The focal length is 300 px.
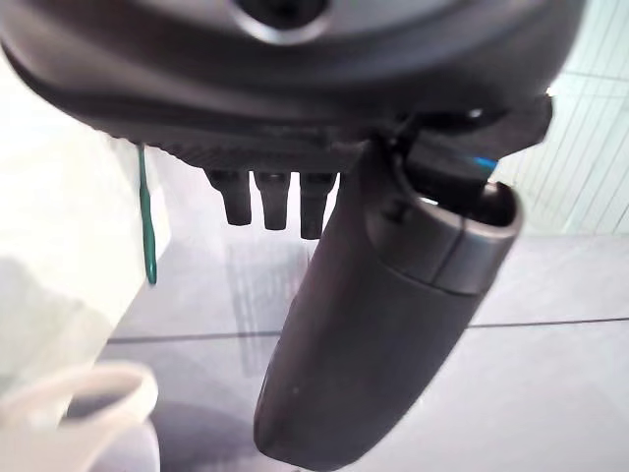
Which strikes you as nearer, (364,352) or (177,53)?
(177,53)

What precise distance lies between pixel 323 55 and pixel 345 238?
34mm

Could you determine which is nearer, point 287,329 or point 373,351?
point 373,351

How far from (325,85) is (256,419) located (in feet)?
0.41

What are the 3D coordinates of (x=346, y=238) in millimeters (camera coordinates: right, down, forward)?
(7, -2, 62)

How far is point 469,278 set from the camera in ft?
0.17

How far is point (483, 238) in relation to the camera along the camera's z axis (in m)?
0.05

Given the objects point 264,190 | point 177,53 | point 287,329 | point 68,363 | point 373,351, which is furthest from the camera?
point 68,363

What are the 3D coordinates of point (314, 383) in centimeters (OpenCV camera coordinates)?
(0.0, 3.8, 8.2)

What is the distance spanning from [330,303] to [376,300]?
1.2cm

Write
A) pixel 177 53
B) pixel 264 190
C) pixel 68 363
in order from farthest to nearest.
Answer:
pixel 68 363, pixel 264 190, pixel 177 53

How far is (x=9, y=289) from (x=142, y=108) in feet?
0.71

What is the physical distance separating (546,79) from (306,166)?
5.2cm

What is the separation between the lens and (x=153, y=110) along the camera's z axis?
1.79 inches

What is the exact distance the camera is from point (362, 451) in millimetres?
97

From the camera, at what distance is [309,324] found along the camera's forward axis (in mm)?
77

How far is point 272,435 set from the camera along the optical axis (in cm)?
10.3

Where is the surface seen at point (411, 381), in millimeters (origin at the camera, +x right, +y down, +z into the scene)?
(23, 32, 71)

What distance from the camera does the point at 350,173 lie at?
0.06 metres

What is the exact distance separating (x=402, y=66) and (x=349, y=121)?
0.01 metres

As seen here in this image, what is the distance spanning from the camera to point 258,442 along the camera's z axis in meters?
0.12

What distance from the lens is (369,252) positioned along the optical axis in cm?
5.8

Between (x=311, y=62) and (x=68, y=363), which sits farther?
(x=68, y=363)
